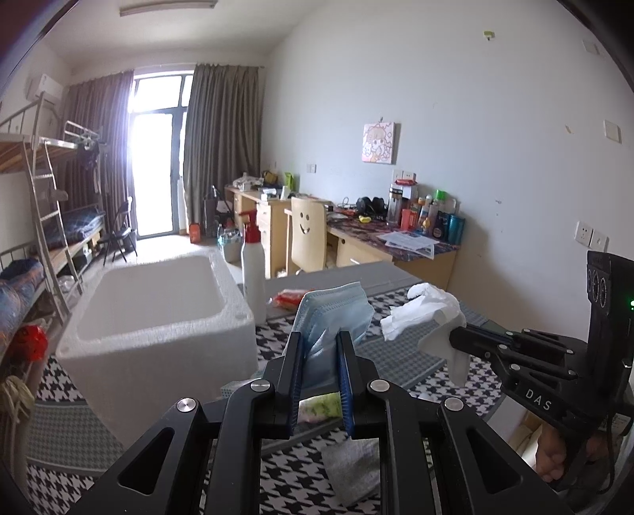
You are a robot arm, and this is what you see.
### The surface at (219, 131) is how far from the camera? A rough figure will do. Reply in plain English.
The range from the camera to the surface at (219, 131) is 294 centimetres.

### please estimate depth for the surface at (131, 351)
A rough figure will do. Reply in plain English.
The camera sees the surface at (131, 351) at a depth of 12 centimetres.

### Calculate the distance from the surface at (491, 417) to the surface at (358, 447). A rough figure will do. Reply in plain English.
A string stretched from the surface at (491, 417) to the surface at (358, 447) would measure 22 centimetres.

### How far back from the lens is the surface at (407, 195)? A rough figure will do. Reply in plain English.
The picture puts the surface at (407, 195) at a depth of 129 centimetres.

